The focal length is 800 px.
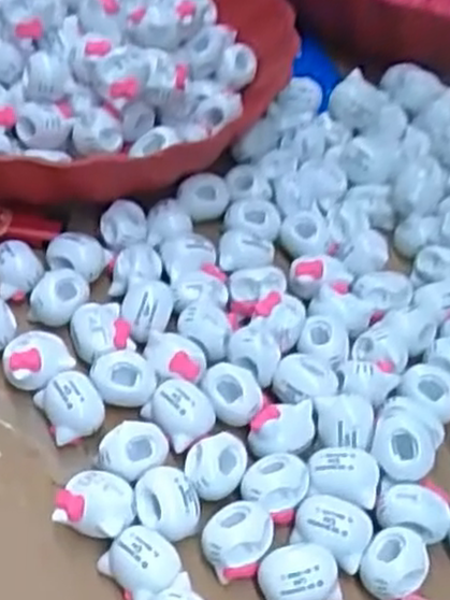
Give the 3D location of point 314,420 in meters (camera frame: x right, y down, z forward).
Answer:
(0.034, 0.047, 0.311)

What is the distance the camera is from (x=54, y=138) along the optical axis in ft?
1.19

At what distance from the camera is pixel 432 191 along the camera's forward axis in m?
0.40

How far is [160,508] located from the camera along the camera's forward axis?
10.65 inches

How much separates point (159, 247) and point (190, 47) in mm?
121

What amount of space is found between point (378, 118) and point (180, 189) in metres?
0.12

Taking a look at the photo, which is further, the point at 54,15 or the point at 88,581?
the point at 54,15

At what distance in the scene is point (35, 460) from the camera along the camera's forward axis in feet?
0.95

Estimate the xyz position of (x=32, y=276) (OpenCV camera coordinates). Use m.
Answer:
(-0.081, -0.010, 0.333)

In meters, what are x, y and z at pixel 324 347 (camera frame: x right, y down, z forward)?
(0.040, 0.020, 0.333)

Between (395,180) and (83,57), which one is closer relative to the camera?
(83,57)

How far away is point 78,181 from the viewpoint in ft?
1.11

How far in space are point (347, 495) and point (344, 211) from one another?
152 mm

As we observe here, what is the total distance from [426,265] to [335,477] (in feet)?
0.44

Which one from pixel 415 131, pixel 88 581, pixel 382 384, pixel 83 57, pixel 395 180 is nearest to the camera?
pixel 88 581

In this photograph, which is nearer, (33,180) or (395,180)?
(33,180)

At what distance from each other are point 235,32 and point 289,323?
200mm

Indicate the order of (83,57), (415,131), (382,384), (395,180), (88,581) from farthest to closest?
(415,131) → (395,180) → (83,57) → (382,384) → (88,581)

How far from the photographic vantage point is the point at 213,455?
28.5 centimetres

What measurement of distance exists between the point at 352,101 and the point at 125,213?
13.9 cm

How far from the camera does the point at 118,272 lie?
341mm

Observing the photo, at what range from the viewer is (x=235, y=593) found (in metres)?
0.27

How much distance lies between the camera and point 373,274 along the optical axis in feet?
1.22
